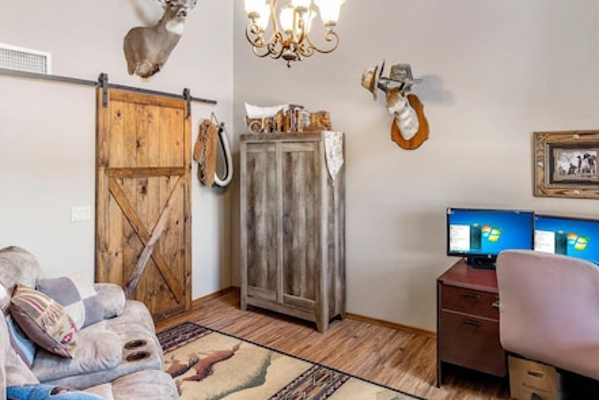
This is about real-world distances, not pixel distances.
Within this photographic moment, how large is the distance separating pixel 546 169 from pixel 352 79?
73.6 inches

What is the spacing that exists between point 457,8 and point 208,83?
2.57 m

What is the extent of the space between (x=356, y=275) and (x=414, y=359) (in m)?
1.08

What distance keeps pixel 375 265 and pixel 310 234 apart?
2.34ft

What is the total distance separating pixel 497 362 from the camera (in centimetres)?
283

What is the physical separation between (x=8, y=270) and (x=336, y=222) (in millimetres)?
2658

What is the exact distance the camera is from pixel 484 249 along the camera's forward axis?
3326mm

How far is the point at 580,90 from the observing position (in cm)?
317

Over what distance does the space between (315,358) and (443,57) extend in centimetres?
272

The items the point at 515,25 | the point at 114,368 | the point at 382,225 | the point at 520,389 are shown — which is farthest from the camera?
the point at 382,225

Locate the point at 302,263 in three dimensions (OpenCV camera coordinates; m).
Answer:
(0.03, 0.61, 4.15)

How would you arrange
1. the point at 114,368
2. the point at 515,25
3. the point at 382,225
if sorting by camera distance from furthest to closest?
the point at 382,225 → the point at 515,25 → the point at 114,368

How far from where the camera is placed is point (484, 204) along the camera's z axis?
141 inches

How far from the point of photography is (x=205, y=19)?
4723 mm

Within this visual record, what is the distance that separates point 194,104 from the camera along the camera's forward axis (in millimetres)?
4632

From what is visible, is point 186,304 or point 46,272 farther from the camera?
point 186,304

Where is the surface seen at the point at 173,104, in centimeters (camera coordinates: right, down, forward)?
(-126, -95, 436)

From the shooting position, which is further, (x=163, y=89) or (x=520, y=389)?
(x=163, y=89)

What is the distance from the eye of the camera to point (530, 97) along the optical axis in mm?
3364

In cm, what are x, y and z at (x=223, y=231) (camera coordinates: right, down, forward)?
(-89, 38, 509)

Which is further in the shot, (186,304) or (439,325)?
(186,304)

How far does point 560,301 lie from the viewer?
2200mm

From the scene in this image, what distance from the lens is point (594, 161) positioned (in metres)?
3.12
